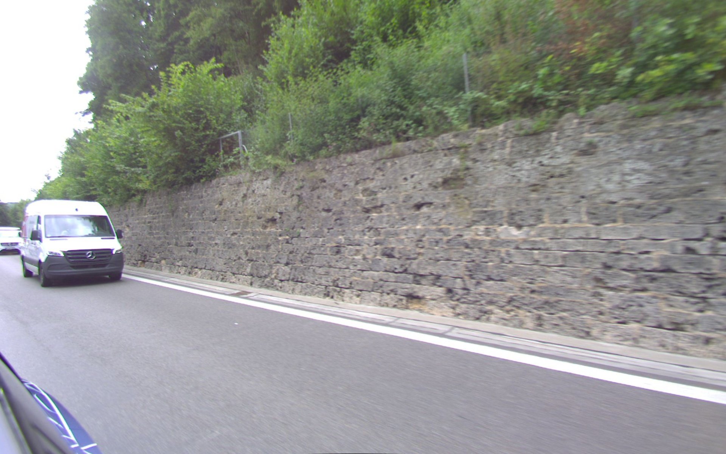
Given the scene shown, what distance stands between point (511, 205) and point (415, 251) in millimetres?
1750

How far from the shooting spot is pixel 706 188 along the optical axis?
14.3 feet

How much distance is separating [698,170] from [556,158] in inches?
61.9

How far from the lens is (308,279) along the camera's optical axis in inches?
323

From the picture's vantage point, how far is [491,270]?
5703 millimetres

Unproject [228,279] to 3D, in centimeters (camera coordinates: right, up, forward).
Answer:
(-354, -144, 1039)

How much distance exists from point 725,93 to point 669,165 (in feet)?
3.25

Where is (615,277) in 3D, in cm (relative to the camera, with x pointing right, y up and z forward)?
(320, -63, 467)

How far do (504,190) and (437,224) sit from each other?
121cm

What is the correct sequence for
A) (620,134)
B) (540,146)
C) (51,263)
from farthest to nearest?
(51,263)
(540,146)
(620,134)

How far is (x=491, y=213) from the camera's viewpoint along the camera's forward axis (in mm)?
5959

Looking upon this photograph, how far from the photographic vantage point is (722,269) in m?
4.04

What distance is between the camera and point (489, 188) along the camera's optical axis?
6.04 meters

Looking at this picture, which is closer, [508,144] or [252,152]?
[508,144]

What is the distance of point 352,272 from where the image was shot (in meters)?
7.46

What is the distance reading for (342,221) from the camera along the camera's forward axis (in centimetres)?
803

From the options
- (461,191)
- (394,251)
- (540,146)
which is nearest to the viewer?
(540,146)

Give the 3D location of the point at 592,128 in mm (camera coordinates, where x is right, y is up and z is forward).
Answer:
(3276, 1314, 5260)

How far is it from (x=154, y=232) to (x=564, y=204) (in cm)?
1472

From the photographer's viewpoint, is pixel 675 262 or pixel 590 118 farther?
pixel 590 118

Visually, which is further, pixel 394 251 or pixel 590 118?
pixel 394 251

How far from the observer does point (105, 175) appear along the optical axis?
19.2 metres

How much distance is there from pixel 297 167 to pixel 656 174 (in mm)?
7238
